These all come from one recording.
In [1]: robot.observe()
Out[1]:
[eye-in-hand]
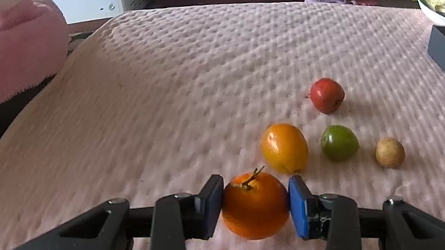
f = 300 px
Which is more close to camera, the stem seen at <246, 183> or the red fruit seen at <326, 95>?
the stem
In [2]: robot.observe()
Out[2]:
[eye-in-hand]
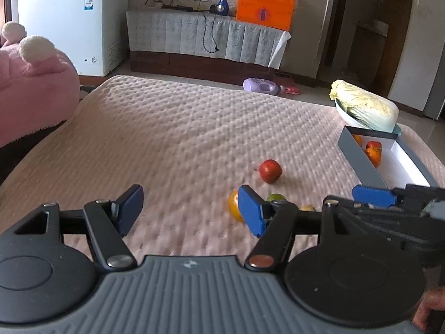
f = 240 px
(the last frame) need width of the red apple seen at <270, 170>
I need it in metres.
approx. 0.031 metres
